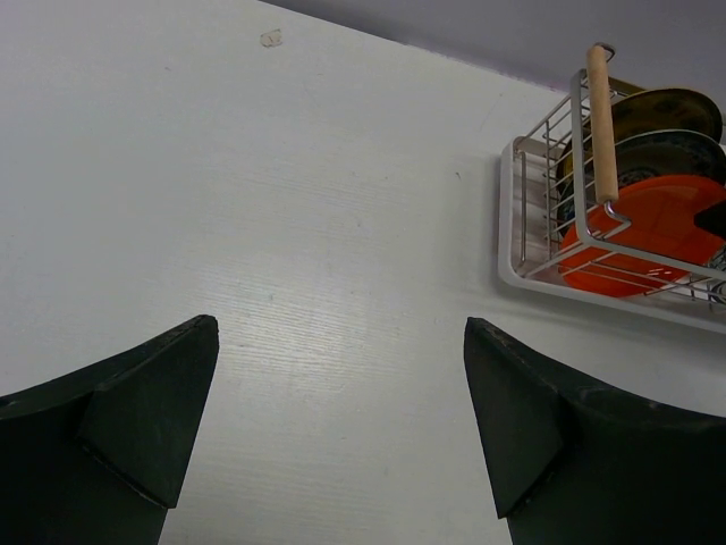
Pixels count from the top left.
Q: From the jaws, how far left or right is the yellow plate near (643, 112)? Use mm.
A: Close to 280 millimetres to the right.
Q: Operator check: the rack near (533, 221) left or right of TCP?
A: For the rack near (533, 221), it's right.
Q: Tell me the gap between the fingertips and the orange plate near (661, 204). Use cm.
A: I'd put it at 37.2 centimetres.
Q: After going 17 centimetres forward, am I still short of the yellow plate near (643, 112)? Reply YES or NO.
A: YES.
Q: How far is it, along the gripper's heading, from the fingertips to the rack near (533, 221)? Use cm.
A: Roughly 26.8 centimetres.
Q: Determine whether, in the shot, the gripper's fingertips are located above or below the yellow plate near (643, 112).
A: The gripper's fingertips appear below the yellow plate near (643, 112) in the shot.
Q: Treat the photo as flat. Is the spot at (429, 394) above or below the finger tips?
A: The spot at (429, 394) appears below the finger tips in the photo.
